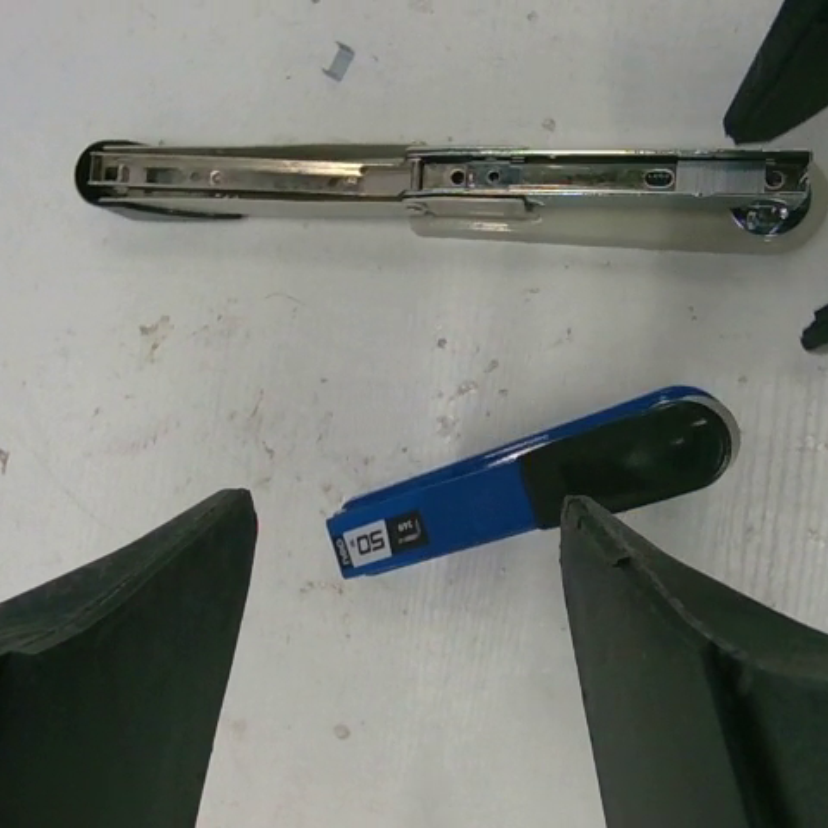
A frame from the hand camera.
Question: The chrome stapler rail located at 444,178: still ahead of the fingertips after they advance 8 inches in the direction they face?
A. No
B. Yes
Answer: A

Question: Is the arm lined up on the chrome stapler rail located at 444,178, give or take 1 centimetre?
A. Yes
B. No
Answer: B

